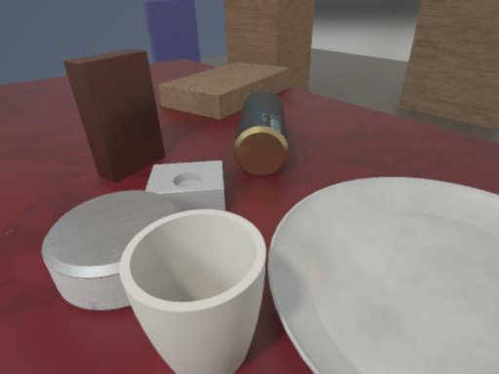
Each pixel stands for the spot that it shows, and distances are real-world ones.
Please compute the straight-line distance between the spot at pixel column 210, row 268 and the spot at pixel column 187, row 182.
approx. 120 millimeters
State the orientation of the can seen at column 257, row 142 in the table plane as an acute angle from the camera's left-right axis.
approx. 87°
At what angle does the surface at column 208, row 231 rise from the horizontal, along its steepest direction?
approx. 87°
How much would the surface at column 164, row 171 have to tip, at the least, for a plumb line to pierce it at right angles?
approx. 0°
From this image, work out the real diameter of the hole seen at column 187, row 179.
approx. 25 millimeters
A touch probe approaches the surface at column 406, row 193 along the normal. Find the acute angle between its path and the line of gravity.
approx. 33°
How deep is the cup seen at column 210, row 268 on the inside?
approx. 57 millimeters
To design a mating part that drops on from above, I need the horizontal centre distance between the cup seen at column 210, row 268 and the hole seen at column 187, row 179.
approx. 134 millimeters
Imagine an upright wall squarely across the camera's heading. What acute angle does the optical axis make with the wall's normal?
approx. 31°
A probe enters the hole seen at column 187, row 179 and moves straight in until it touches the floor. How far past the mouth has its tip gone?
approx. 8 millimeters
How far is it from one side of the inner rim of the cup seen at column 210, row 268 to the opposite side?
approx. 53 millimeters
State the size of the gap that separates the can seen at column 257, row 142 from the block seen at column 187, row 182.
approx. 17 millimeters
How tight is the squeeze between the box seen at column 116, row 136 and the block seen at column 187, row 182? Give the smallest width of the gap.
approx. 43 millimeters
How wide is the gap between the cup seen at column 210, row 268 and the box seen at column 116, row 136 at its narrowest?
approx. 171 millimeters
